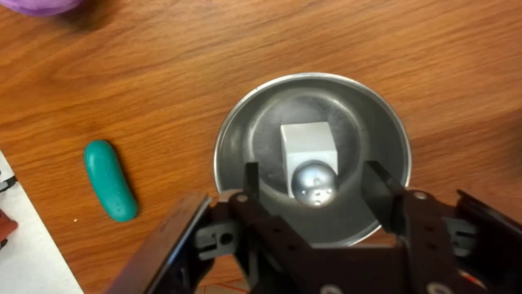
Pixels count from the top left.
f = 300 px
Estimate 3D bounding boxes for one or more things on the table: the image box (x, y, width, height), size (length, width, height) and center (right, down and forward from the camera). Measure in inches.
- teal oblong object: [84, 140, 53, 82]; [2.7, 0.8, 1.0]; [-4.7, 1.1, 9.7] in

